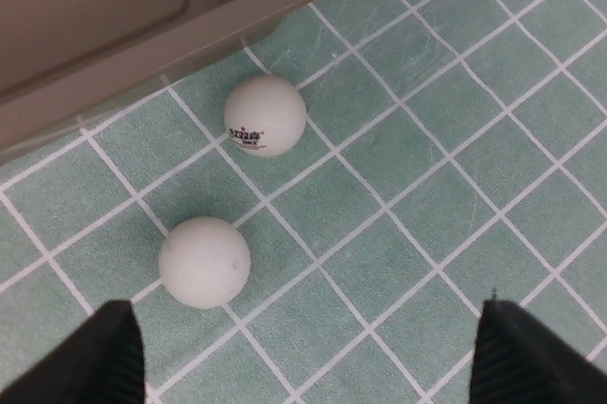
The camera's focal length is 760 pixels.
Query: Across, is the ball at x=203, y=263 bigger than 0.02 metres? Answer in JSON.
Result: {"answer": true}
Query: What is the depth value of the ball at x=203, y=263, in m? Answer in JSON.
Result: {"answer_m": 0.312}
